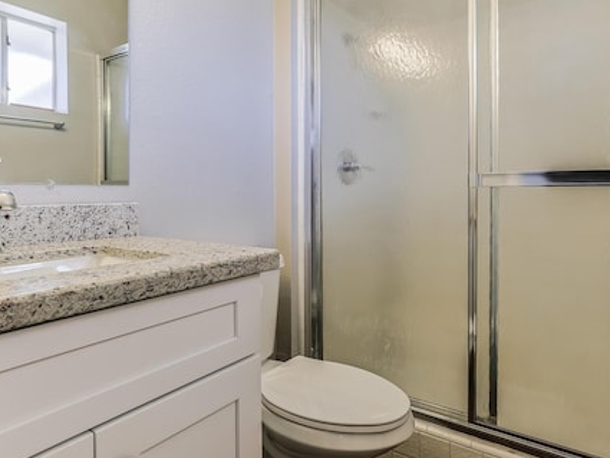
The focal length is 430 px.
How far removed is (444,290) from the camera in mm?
1701

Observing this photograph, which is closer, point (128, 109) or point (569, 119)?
point (128, 109)

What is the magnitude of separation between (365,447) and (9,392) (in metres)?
0.80

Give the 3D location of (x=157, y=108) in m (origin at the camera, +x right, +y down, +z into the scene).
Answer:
(-0.43, -0.36, 1.25)

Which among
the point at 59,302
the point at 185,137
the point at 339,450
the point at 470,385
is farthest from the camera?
the point at 470,385

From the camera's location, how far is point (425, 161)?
1739 millimetres

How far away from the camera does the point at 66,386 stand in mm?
565

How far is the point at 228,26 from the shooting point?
147cm

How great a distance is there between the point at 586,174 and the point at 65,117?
5.09 ft

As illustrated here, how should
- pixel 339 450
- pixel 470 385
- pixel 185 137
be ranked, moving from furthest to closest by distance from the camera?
pixel 470 385
pixel 185 137
pixel 339 450

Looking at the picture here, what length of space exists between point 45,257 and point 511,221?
55.6 inches

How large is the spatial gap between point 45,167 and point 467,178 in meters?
1.35

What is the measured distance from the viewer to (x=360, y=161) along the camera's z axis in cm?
183

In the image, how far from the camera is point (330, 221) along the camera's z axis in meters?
1.84

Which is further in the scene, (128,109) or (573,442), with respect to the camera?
(573,442)

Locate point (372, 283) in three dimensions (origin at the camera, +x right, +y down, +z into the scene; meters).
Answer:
(0.29, 0.23, 1.86)

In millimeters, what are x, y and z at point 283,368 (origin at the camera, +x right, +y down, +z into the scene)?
(-67, 440, 1399)

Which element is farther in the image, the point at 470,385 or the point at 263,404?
the point at 470,385

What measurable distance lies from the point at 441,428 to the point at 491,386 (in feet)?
0.77

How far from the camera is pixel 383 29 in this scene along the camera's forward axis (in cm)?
174

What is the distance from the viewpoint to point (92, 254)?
1.00 metres

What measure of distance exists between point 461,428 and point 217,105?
1.39m

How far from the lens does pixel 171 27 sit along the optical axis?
1.28 metres
